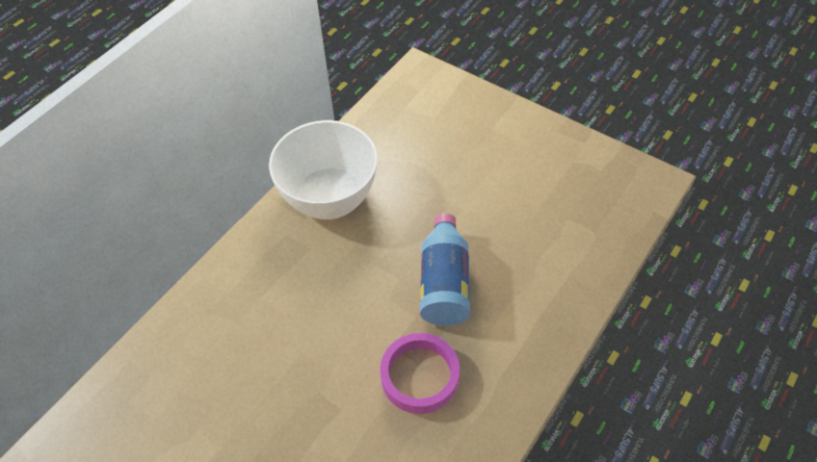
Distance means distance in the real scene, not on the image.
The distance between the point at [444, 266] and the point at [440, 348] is 4 inches.
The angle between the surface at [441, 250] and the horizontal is 9°.
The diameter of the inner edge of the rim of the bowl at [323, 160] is 6 inches.
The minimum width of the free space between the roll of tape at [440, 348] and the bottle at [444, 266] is 1 inch.
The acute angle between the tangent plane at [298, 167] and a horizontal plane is 62°.
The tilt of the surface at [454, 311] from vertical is 0°.
